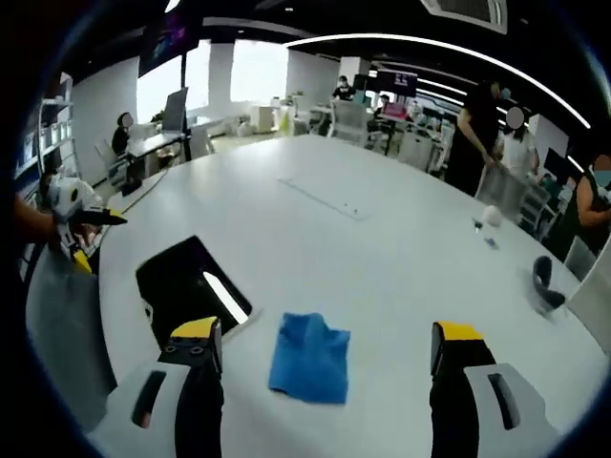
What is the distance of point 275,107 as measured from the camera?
3.697 metres

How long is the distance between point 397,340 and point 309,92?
250.91 inches

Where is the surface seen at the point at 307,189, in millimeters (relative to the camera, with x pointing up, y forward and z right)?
(123, 550, -30)

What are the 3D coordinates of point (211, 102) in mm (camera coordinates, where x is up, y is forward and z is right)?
(3138, 3547, -2564)

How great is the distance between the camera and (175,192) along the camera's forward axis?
19.57 inches

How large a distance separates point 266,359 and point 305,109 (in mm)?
3887

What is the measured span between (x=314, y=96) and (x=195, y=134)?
470.1 centimetres

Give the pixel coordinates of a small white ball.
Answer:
(493, 218)

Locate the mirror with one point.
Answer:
(191, 281)

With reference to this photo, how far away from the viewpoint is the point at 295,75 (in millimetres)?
4380

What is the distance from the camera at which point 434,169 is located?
2076 millimetres

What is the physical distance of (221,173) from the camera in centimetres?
60.8

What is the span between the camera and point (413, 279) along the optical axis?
1.085ft

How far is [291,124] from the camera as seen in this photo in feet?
11.681

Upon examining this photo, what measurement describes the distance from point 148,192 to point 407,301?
0.795m

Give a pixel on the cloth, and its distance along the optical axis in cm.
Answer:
[310,355], 20.3 cm

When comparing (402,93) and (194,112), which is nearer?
(402,93)

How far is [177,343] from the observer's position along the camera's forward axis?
6.7 centimetres

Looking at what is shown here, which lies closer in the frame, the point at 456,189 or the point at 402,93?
the point at 456,189

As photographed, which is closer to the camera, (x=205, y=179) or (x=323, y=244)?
(x=323, y=244)
